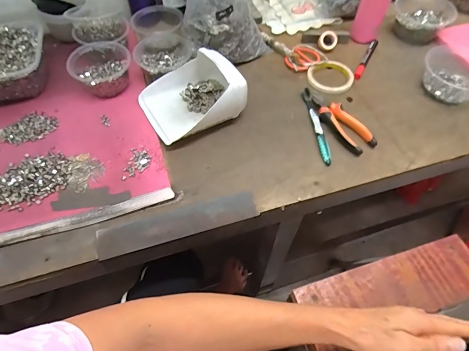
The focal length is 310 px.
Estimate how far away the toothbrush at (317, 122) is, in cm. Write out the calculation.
Edge pixels: (304, 88), (329, 166)
True size across the line of sight ~ 15.5 cm
Size in the image = sqrt((329 - 304)**2 + (166 - 88)**2) = 82 px
Depth = focal length * true size / size in the image = 310 * 15.5 / 82 = 58.6 cm
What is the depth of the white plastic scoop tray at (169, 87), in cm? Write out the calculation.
Edge pixels: (154, 130), (239, 71)
True size across the line of sight ~ 19.2 cm
Size in the image = sqrt((239 - 154)**2 + (130 - 71)**2) = 103 px
Depth = focal length * true size / size in the image = 310 * 19.2 / 103 = 57.8 cm
